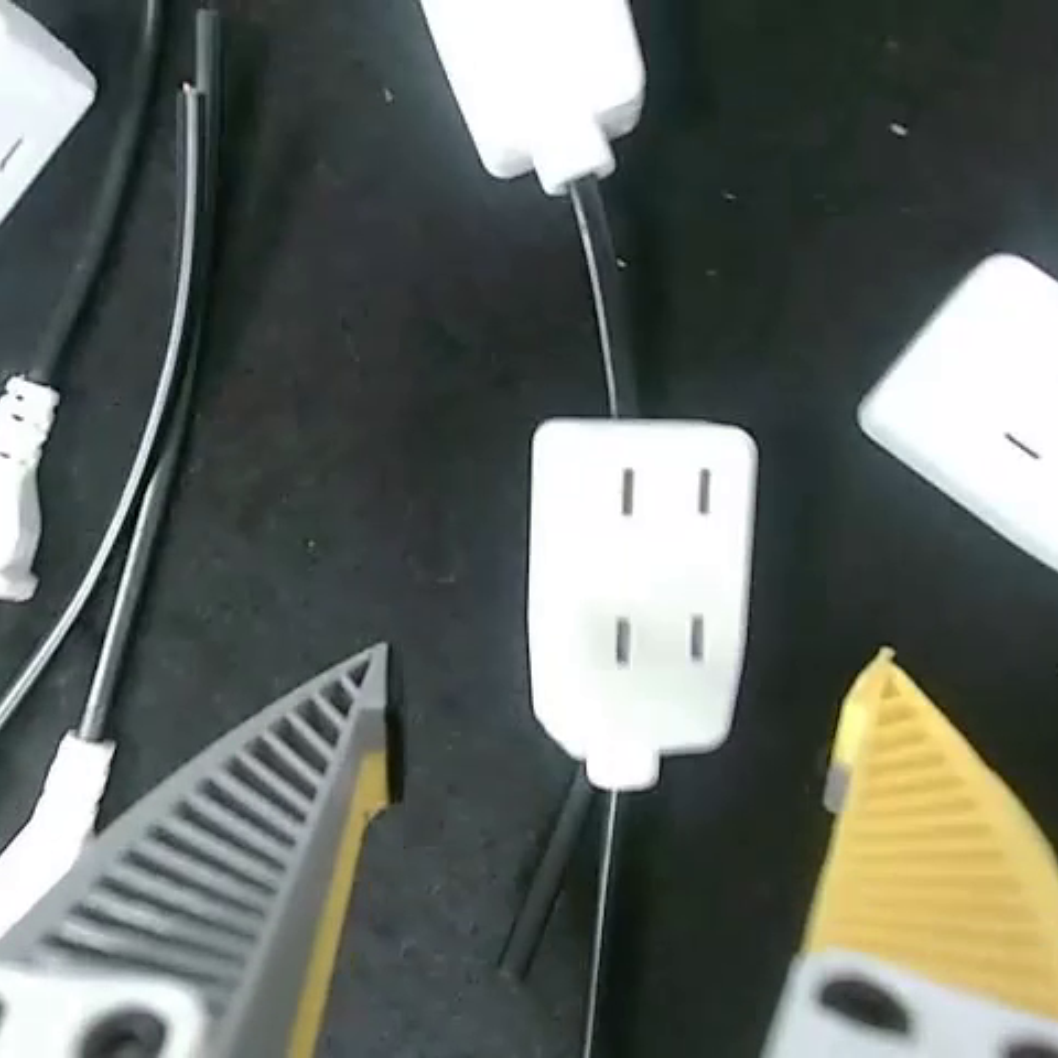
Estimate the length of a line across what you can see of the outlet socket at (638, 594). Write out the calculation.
Actual size ≈ 5.2 cm
Edge pixels: (629, 791), (646, 421)
Apparent size = √((646 - 629)² + (791 - 421)²) = 370 px
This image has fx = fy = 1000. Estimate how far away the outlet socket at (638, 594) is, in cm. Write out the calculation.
Distance = focal length × actual size / apparent size = 1000 × 5.2 / 370 = 14.1 cm
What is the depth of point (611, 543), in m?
0.14
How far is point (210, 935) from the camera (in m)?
0.08
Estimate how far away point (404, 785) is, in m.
0.17
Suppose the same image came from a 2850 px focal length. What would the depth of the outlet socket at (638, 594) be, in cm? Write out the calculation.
Distance = focal length × actual size / apparent size = 2850 × 5.2 / 370 = 40.1 cm
